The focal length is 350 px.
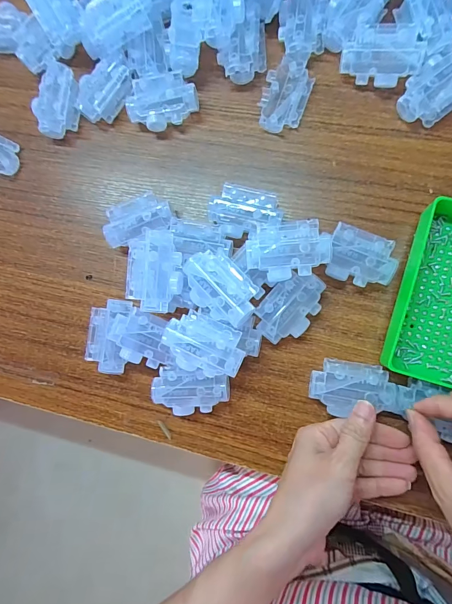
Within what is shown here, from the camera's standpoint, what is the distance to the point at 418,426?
0.887 feet

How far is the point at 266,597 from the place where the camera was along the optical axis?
0.770 feet

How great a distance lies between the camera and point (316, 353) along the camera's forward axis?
32.8cm

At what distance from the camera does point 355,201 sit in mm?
330

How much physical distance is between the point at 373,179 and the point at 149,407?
307 mm

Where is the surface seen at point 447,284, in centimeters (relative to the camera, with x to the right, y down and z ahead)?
(19.2, -1.5, 30.3)

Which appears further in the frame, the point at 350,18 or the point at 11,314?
the point at 11,314

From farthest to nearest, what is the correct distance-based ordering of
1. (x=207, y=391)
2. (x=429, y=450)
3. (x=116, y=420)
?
(x=116, y=420) > (x=207, y=391) > (x=429, y=450)

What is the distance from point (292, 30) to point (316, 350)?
11.75 inches

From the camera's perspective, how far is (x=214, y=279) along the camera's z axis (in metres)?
0.29

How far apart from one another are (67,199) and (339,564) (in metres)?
0.46

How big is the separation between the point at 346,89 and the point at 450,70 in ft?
0.28

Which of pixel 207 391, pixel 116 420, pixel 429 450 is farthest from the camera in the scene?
pixel 116 420

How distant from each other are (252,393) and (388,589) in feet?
0.73

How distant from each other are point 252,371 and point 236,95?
0.28m

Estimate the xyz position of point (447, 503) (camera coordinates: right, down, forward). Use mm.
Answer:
(151, 137, 237)

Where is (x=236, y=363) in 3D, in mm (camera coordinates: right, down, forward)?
(9, 51, 292)

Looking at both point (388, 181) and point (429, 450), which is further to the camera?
point (388, 181)

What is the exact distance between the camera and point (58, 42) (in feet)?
1.20

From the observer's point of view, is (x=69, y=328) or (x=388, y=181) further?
(x=69, y=328)

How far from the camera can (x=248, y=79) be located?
0.34 metres

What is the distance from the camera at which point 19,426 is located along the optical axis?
1.08 m

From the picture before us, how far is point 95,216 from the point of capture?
0.36 metres
